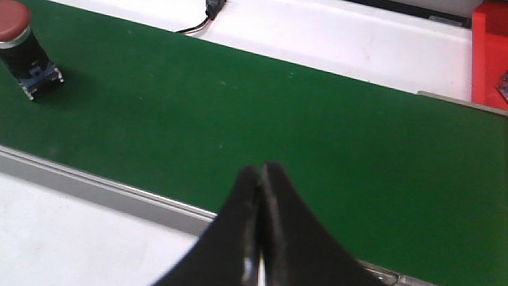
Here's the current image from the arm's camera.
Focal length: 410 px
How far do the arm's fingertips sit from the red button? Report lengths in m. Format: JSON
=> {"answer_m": 0.240}
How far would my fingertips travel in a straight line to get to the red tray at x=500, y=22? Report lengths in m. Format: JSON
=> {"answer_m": 0.447}
